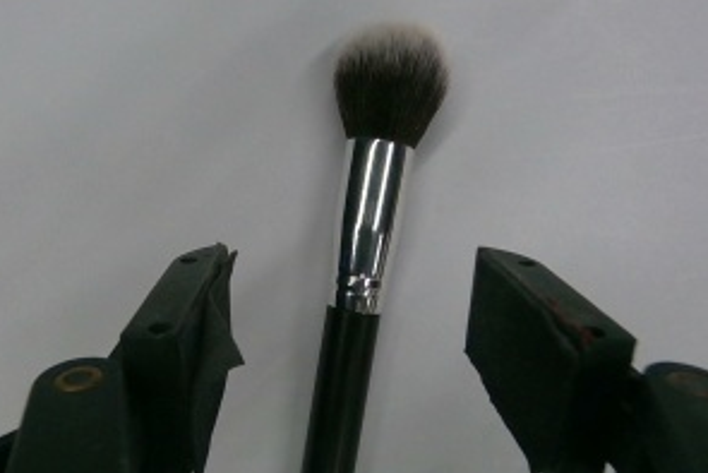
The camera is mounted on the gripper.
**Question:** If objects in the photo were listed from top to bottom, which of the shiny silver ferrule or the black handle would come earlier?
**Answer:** the shiny silver ferrule

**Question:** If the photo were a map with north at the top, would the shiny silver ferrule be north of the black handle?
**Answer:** yes

